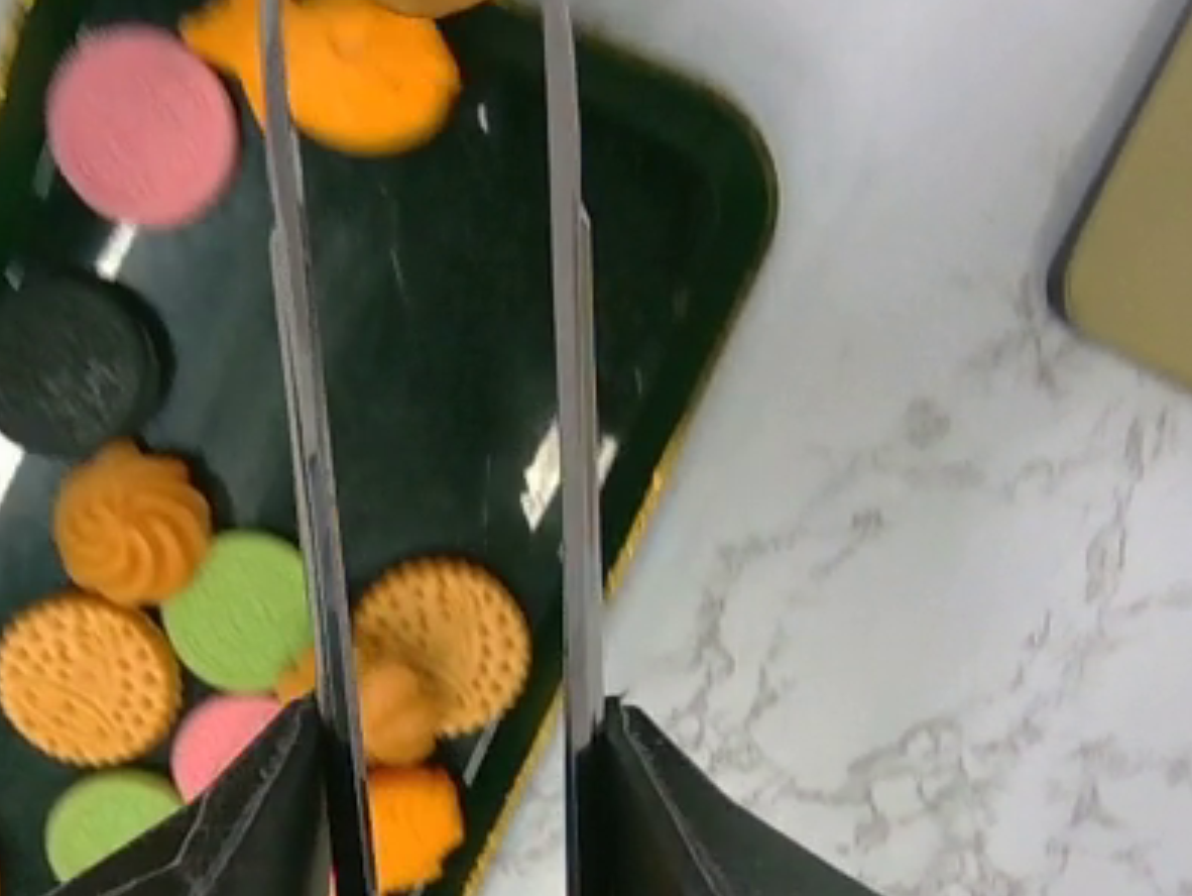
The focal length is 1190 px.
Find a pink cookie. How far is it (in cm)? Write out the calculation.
Pixel: (143, 140)
Opposite edges: (69, 55), (212, 199)
Size in the image = sqrt((212 - 69)^2 + (199 - 55)^2) = 203 px
Physical size ≈ 4.6 cm
Depth = focal length * physical size / size in the image = 1190 * 4.6 / 203 = 27.0 cm
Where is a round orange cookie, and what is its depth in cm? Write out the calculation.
Pixel: (131, 516)
Opposite edges: (60, 499), (205, 551)
Size in the image = sqrt((205 - 60)^2 + (551 - 499)^2) = 154 px
Physical size ≈ 3.9 cm
Depth = focal length * physical size / size in the image = 1190 * 3.9 / 154 = 30.1 cm
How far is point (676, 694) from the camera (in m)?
0.337
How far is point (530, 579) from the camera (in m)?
0.323
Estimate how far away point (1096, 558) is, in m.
0.329
